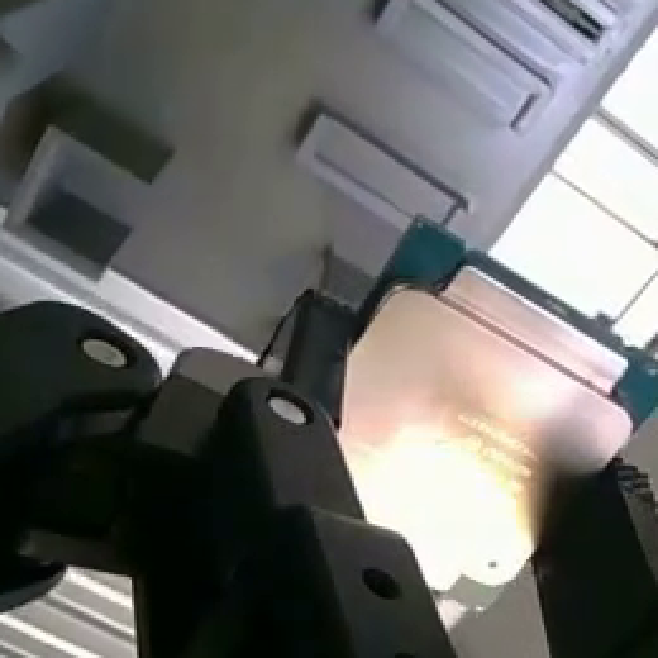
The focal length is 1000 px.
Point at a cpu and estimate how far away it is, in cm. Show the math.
Position in the image: (471, 421)
Edge pixels: (361, 324), (550, 477)
Size in pixels = sqrt((550 - 361)^2 + (477 - 324)^2) = 243 px
Physical size ≈ 3.6 cm
Depth = focal length * physical size / size in pixels = 1000 * 3.6 / 243 = 14.8 cm
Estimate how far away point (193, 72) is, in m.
0.319
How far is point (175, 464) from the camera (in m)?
0.103
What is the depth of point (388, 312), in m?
0.133
